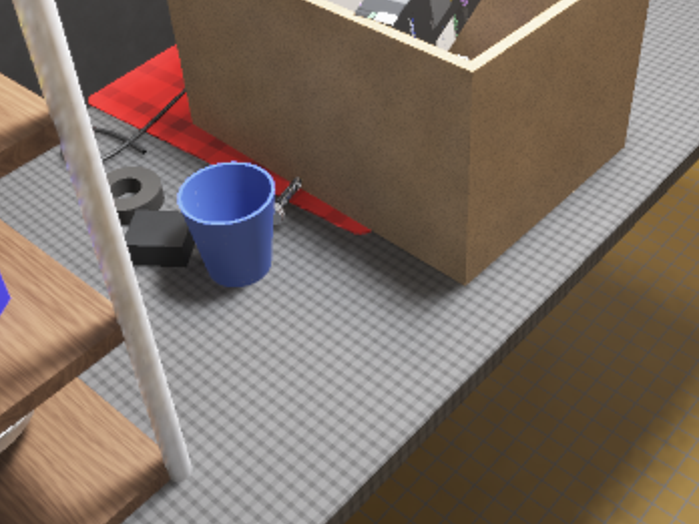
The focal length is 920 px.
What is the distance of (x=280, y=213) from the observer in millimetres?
857

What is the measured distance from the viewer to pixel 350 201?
2.814 feet

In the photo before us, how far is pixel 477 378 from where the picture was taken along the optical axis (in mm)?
749

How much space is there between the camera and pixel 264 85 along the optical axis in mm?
853

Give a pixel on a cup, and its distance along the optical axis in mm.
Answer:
(231, 199), 828 mm
